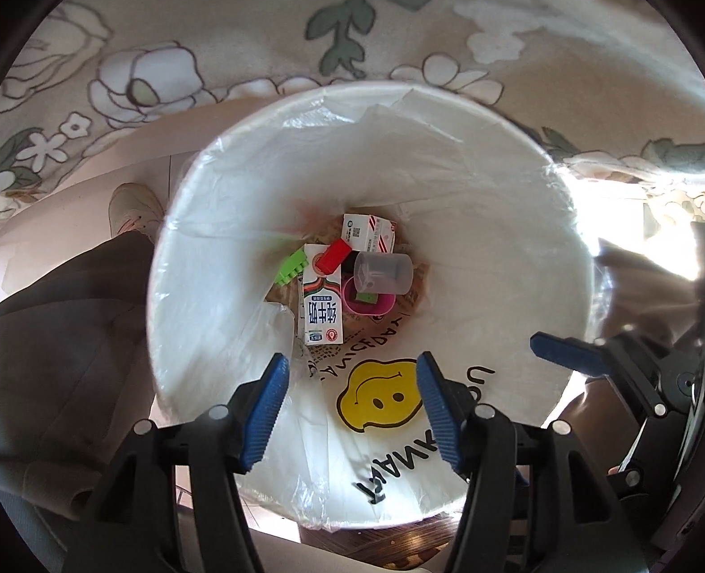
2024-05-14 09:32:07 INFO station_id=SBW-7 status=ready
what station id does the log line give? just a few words station id SBW-7
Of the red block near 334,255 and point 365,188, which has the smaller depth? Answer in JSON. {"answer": "point 365,188"}
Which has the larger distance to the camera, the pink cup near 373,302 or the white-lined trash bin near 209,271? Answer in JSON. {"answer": "pink cup"}
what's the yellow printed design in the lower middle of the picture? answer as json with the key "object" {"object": "smiley face"}
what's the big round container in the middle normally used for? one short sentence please it's normally used for holding trash.
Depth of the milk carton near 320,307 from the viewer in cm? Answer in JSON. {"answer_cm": 31.9}
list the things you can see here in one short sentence there's a lined bin with a smiley on it, a milk carton, a red-striped box, red and green blocks, a clear cup, a pink round item, a floral cloth and black and blue gripper fingers.
